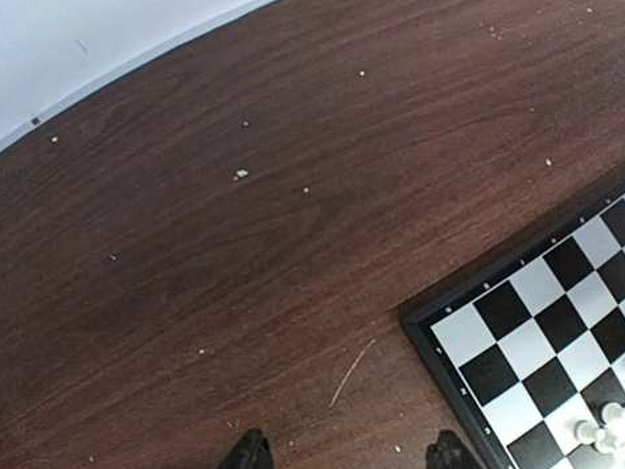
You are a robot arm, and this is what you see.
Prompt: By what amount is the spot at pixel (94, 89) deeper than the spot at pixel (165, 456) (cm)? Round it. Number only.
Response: 12

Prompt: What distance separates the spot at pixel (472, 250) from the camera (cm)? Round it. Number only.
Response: 31

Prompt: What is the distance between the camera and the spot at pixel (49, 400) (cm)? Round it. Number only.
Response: 31

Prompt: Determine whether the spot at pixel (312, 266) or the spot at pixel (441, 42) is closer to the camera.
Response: spot at pixel (312, 266)

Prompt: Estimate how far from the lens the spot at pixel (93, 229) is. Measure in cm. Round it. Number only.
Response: 35

